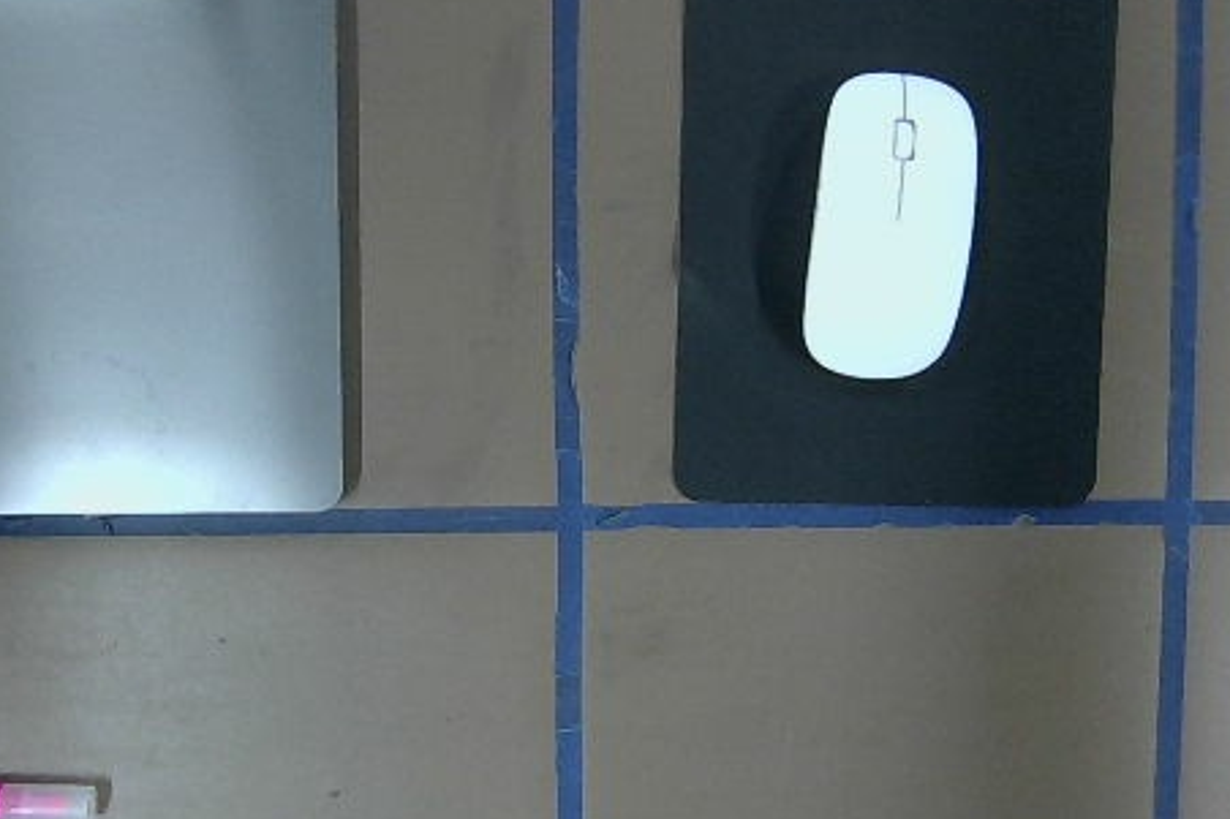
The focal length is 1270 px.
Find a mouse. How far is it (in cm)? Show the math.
Position in the image: (891, 221)
Endpoints: (874, 378), (911, 78)
Apparent size = sqrt((911 - 874)^2 + (378 - 78)^2) = 302 px
Physical size ≈ 11.1 cm
Distance = focal length * physical size / apparent size = 1270 * 11.1 / 302 = 46.7 cm
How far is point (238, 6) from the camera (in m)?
0.476
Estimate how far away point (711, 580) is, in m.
0.502
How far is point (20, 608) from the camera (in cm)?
50.4
